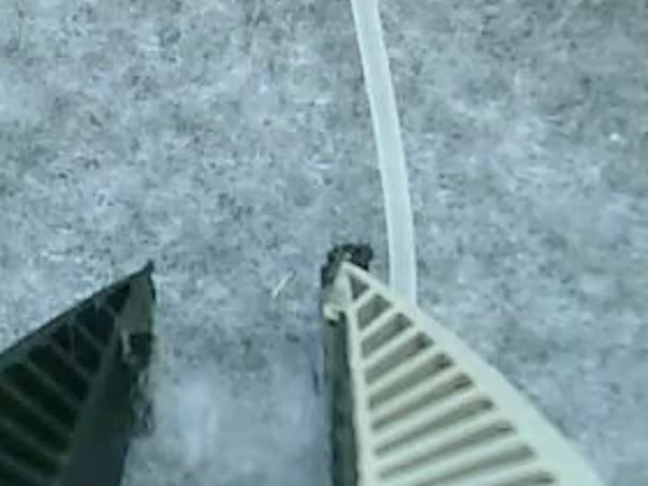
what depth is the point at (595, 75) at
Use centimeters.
13.1
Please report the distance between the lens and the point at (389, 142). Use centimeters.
13.1
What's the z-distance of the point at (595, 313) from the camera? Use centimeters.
13.2
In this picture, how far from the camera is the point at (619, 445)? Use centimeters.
13.3
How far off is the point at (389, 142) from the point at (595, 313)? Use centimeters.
3.2
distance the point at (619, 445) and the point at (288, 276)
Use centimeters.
4.4
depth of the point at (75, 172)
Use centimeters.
13.1
